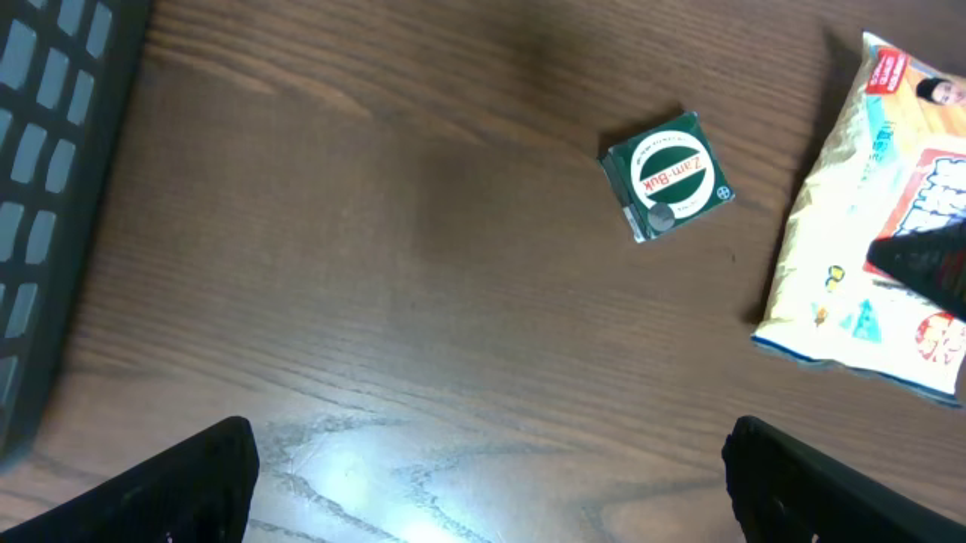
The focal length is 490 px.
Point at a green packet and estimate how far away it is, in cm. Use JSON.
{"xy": [669, 183], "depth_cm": 30.6}
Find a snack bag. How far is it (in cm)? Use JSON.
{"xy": [883, 190], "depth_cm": 29.2}
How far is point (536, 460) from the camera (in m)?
0.310
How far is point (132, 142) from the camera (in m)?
0.294
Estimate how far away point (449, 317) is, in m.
0.309
